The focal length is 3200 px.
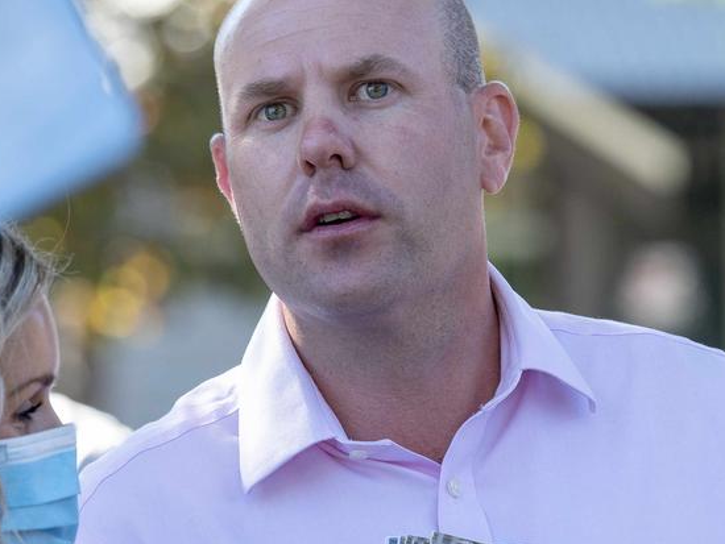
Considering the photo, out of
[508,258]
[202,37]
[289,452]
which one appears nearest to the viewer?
[289,452]

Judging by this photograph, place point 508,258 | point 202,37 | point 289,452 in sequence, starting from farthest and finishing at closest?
1. point 508,258
2. point 202,37
3. point 289,452

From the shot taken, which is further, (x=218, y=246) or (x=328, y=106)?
(x=218, y=246)

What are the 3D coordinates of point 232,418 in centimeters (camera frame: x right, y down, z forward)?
(-23, 26, 578)

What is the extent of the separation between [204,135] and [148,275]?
1.56m

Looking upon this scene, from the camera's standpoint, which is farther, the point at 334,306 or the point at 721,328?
the point at 721,328

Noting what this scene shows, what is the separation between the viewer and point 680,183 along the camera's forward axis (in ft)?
102

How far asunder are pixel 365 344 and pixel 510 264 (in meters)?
25.5

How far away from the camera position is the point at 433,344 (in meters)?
5.87

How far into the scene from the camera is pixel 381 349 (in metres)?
5.78

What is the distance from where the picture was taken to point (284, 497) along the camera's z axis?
18.0 feet

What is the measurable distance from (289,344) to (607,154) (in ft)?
70.8

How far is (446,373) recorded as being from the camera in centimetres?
590

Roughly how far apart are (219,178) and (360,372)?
2.31 ft

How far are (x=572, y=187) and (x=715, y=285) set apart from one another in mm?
3392

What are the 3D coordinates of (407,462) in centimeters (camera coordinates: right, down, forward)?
(8, 33, 558)

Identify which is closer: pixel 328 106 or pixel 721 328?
pixel 328 106

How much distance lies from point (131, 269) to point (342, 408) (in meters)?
11.8

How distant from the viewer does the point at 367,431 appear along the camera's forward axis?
577cm

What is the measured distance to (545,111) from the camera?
87.7ft

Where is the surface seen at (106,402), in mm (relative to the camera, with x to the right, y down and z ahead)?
(-1627, 828, 20319)

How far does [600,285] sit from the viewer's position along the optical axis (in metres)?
32.8

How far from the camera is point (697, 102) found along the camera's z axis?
3118cm
